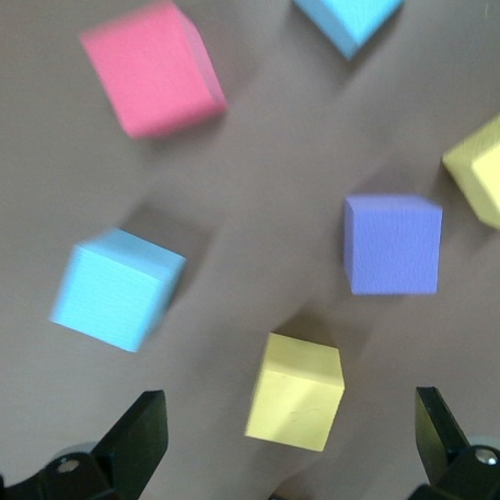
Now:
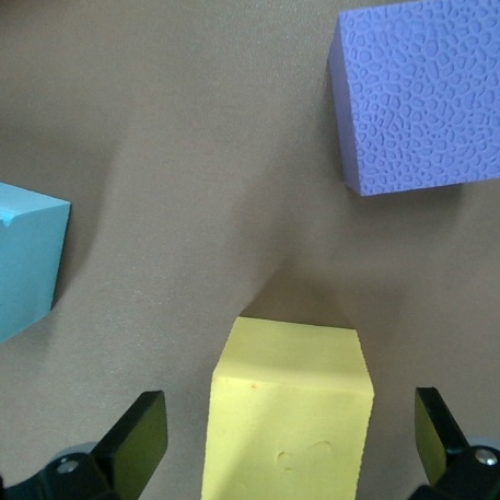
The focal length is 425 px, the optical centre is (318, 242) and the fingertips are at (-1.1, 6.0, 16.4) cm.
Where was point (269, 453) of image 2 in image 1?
[286, 411]
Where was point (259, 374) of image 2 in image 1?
[286, 370]
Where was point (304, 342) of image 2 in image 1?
[309, 354]
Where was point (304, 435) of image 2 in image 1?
[305, 405]
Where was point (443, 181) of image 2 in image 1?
[392, 291]
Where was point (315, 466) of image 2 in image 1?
[309, 421]
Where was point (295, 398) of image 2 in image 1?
[303, 385]
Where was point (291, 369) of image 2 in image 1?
[302, 369]
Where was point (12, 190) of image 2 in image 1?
[156, 249]
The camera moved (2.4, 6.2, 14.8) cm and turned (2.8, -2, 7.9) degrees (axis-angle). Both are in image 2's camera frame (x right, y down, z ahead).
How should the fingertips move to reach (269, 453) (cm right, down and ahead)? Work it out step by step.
Match in image 1: (286, 411)
Lens distortion: small
Without the rotation = (286, 411) rotated by (-2.8, 2, -7.9) degrees = (326, 437)
Shift in x = 326 - 269 = 57 px
Pixels from centre = 326 - 318 = 8 px
Depth = (focal length · move right - pixels from centre · move ahead) / shift = (425 · 2.4 - 8 · 14.8) / 57 = (1020 - 118.4) / 57 = 901.6 / 57 = 15.8 cm
Right of the camera = (x - centre x) · depth / focal length = (269 - 318) · 15.8 / 425 = -1.8 cm
Down from the camera = (y - centre y) · depth / focal length = (453 - 242) · 15.8 / 425 = 7.8 cm
Offset = (right, down, depth) - fingertips = (-1.8, 7.8, 15.8) - (-1.1, 6.0, 16.4) = (-0.7, 1.8, -0.6) cm
Between the fingers? no
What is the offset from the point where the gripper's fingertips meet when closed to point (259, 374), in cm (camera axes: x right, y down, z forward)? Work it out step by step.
Match in image 1: (286, 370)
Lens distortion: small
Without the rotation = (286, 370) rotated by (-2.8, 2, -7.9) degrees = (320, 395)
Shift in x = 320 - 259 = 61 px
Pixels from centre = 320 - 318 = 2 px
Depth = (focal length · move right - pixels from centre · move ahead) / shift = (425 · 2.4 - 2 · 14.8) / 61 = (1020 - 29.6) / 61 = 990.4 / 61 = 16.2 cm
Right of the camera = (x - centre x) · depth / focal length = (259 - 318) · 16.2 / 425 = -2.2 cm
Down from the camera = (y - centre y) · depth / focal length = (374 - 242) · 16.2 / 425 = 5.0 cm
Offset = (right, down, depth) - fingertips = (-2.2, 5.0, 16.2) - (-1.1, 6.0, 16.4) = (-1.1, -1.0, -0.2) cm
Between the fingers? yes
